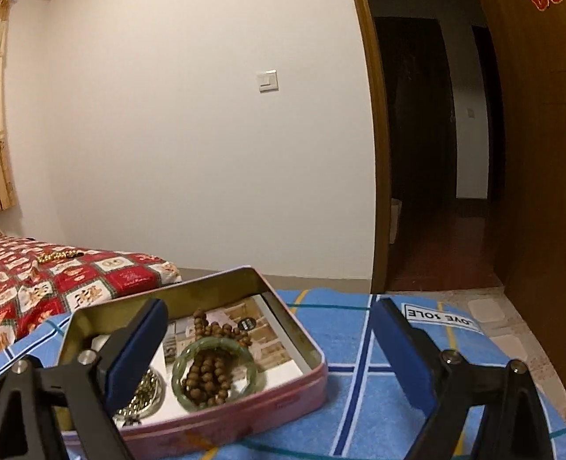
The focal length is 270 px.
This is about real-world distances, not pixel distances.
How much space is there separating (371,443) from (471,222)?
2695 mm

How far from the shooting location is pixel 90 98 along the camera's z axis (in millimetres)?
1257

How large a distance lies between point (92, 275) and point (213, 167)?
0.941 meters

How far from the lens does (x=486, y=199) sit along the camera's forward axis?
7.758 ft

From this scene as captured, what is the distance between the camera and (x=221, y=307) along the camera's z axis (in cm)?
27.5

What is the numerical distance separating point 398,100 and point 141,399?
9.313 feet

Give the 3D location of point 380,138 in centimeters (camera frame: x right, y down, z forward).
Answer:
(41.6, -38.5, 104.2)

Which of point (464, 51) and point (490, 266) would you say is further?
point (464, 51)

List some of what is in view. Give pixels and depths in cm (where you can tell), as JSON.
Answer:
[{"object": "blue plaid cloth", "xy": [368, 419], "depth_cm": 14.3}, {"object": "red patterned cover", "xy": [11, 292]}, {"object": "open pink tin", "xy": [231, 419], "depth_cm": 12.7}, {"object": "green jade bangle", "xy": [180, 369]}, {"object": "brown open door", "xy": [561, 146]}, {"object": "gold bead string", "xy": [55, 256]}]

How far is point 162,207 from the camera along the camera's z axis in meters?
1.401

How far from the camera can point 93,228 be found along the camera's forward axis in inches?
63.21

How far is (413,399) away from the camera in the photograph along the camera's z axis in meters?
0.067

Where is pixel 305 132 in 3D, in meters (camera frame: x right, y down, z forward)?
(0.101, -0.419, 1.112)

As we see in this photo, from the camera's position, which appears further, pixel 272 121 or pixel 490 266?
pixel 490 266

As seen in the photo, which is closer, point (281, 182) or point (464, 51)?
point (281, 182)

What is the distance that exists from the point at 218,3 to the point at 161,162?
90.4 centimetres

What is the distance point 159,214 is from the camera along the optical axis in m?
1.421

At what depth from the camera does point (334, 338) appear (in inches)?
8.74
